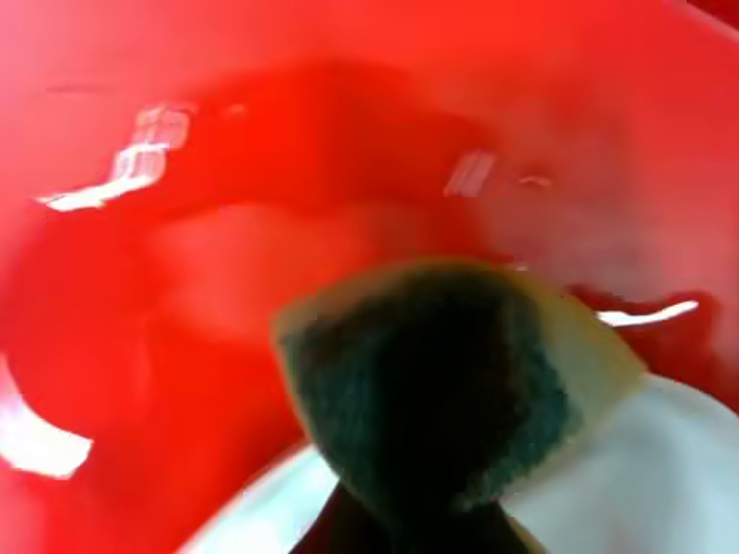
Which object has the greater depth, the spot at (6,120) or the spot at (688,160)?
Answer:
The spot at (688,160).
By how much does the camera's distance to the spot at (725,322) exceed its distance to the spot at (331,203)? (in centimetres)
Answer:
2.7 cm.
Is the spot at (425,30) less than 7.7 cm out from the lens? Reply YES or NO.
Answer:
NO.
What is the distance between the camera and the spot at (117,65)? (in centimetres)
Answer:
9.1 cm.
